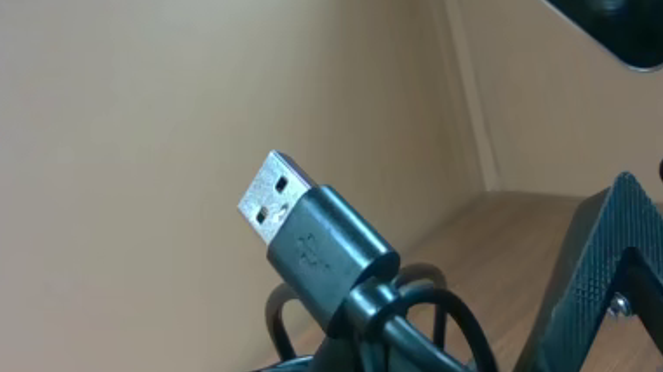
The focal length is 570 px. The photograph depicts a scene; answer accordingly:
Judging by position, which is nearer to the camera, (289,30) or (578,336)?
(578,336)

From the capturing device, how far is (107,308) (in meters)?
0.623

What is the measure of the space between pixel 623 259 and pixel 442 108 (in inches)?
33.30

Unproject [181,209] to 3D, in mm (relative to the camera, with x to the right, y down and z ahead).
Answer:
(-170, 26, 668)

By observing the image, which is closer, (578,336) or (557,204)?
(578,336)

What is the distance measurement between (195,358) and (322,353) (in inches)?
25.74

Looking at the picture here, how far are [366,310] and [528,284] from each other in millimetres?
668

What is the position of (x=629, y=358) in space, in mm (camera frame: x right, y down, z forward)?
(287, 167, 532)

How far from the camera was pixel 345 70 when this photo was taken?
80.7 cm

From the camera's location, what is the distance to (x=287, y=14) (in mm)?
740

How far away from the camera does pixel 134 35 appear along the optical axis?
2.042 ft

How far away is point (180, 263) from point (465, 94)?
0.561 metres

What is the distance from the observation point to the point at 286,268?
106mm

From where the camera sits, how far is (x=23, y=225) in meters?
0.569

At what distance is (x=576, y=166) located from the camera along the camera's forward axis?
870 mm

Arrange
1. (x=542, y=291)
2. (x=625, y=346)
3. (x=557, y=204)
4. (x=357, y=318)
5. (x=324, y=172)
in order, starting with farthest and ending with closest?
(x=557, y=204) → (x=324, y=172) → (x=542, y=291) → (x=625, y=346) → (x=357, y=318)

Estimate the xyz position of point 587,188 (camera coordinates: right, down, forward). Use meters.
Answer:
(0.410, 0.005, 0.873)

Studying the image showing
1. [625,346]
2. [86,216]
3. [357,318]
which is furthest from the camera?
[86,216]

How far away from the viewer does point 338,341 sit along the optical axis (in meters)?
0.082

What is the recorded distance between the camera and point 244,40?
704mm

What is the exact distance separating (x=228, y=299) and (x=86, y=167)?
9.11 inches

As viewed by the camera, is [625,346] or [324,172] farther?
[324,172]

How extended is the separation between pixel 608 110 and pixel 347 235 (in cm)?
81.0
